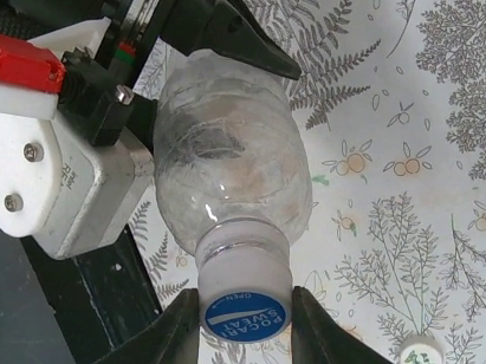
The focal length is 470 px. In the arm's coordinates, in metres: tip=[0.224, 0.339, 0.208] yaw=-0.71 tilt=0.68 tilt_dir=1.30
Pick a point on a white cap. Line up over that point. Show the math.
White cap: at (243, 254)
Spot straight below the gripper: (248, 298)
Error right in the picture ≈ 0.000 m
Error up in the picture ≈ 0.016 m
Picture right, in the arm's axes = (cos(yaw), sin(yaw)) = (cos(-0.71), sin(-0.71)) = (0.758, -0.652)
Picture up, in the arm's axes = (-sin(yaw), cos(yaw)) = (0.652, 0.758)
Move = error right × picture right + error up × picture up = 0.000 × (0.758, -0.652) + 0.016 × (0.652, 0.758) = (0.010, 0.012) m
New position = tip + move = (0.224, 0.339) + (0.010, 0.012) = (0.234, 0.351) m
Distance to move = √(0.010² + 0.012²) = 0.016 m
Lined up already (within 0.02 m)? 0.016 < 0.02, so yes
